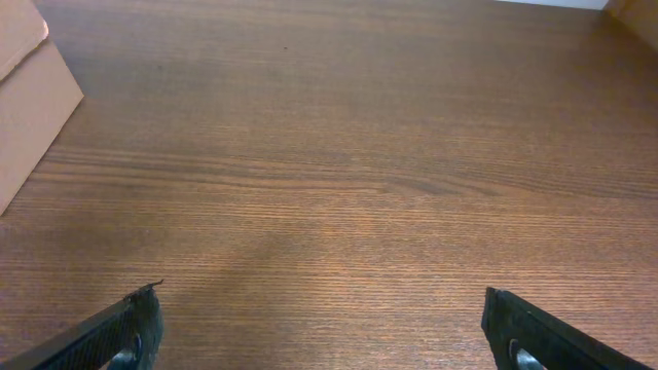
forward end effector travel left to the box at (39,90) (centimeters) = 18
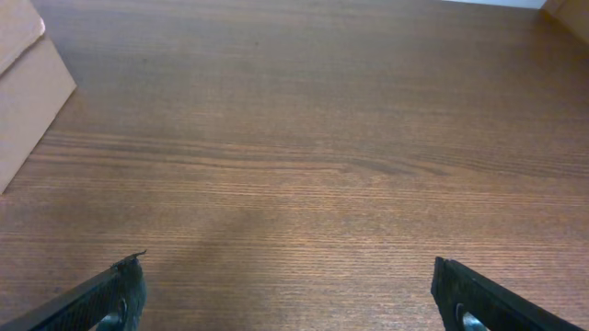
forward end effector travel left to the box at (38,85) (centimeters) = 18
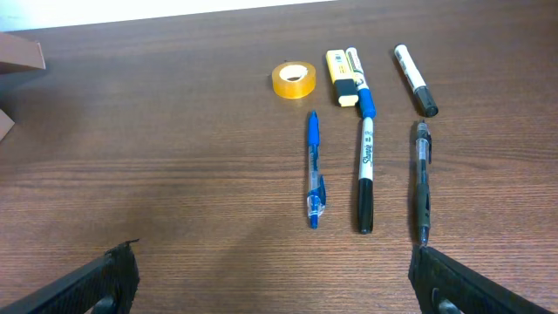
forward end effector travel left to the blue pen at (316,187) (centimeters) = 15
